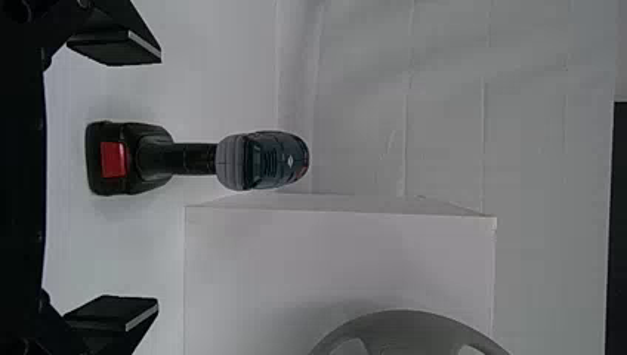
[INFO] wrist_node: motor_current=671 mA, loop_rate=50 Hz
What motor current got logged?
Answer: 671 mA
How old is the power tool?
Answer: Can't tell its age from the photo.
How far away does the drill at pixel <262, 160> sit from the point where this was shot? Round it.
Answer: I'd estimate 23 cm.
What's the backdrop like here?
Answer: Plain white, with faint creases or seams.
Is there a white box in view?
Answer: Yes, there is.
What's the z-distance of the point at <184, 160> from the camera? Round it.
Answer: Around 27 cm.
